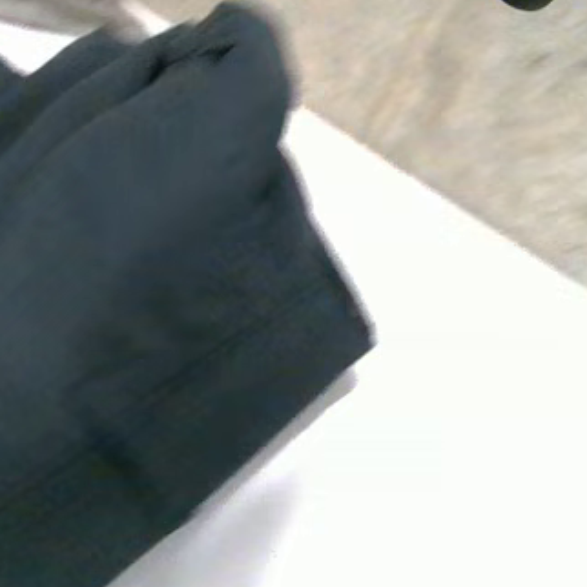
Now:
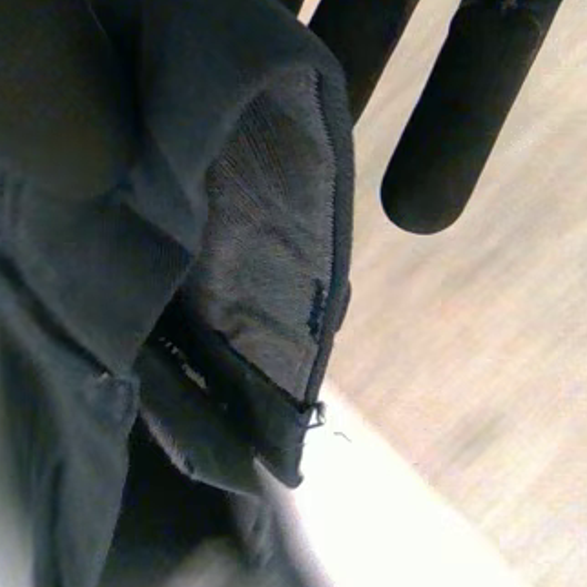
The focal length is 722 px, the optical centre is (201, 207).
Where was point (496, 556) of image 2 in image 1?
out of view
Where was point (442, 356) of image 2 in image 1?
[558, 150]
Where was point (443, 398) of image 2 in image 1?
[564, 186]
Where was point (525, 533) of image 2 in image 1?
out of view
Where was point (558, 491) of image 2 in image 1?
out of view
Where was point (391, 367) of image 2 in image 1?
[511, 169]
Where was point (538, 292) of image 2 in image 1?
out of view
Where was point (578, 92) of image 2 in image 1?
out of view
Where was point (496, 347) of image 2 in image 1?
out of view
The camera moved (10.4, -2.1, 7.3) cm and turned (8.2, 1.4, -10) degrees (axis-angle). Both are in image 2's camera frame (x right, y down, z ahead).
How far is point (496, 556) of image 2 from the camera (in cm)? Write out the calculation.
In image 1: out of view, so can't triangulate
Estimated depth ≈ 50.9 cm
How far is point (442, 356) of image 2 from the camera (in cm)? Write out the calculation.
In image 1: (558, 150)
Lens distortion: small
Corrected for the turn = (558, 150) rotated by (-8.2, -1.4, 10) degrees = (534, 314)
Disparity in x = 534 − 442 = 92 px
Pixels from centre = 534 − 201 = 333 px
Depth = (focal length × move right − pixels from centre × move ahead) / disparity = (722 × 10.4 − 333 × 7.3) / 92 = (7508.8 − 2430.9) / 92 = 5077.9 / 92 = 55.2 cm
